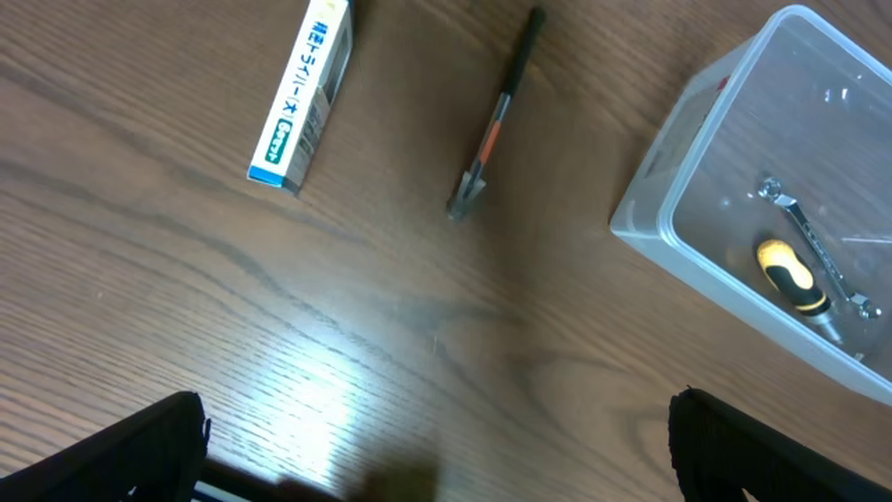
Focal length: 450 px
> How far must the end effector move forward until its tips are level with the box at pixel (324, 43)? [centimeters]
Roughly 23.4 centimeters
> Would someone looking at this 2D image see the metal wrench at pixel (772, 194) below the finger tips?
No
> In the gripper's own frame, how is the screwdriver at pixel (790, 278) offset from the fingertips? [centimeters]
Right: 29.2 centimeters, then down: 11.7 centimeters, then forward: 26.5 centimeters
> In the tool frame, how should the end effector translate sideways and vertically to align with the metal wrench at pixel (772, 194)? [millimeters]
Right: 291 millimeters, then down: 59 millimeters
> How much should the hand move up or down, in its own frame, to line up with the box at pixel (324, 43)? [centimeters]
Up: 6.5 centimeters
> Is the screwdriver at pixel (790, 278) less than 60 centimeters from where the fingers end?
Yes
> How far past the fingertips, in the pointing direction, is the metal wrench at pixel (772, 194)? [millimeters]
Roughly 316 millimeters
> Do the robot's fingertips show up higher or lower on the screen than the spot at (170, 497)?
Higher
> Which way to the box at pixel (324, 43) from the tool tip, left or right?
Left
